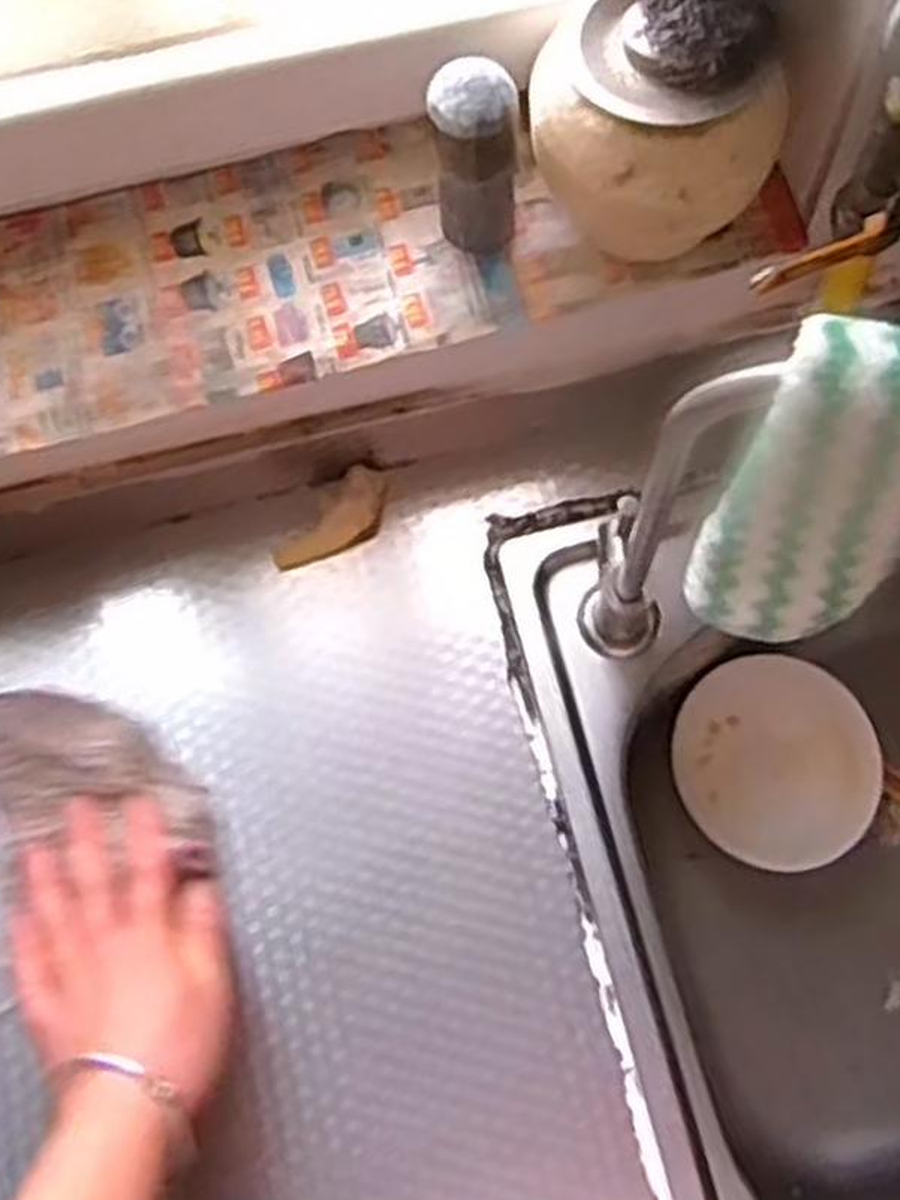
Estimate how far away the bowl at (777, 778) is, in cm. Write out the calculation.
Edges: (777, 653), (777, 874)
Real size ≈ 13.7 cm
Size in the image = 874 − 653 = 221 px
Focal length ≈ 1180 px
Distance = focal length × real size / size in the image = 1180 × 13.7 / 221 = 73.1 cm
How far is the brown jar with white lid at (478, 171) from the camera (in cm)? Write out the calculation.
Edges: (466, 57), (494, 259)
Real size ≈ 8.9 cm
Size in the image = √((494 − 466)² + (259 − 57)²) = 204 px
Distance = focal length × real size / size in the image = 1180 × 8.9 / 204 = 51.5 cm
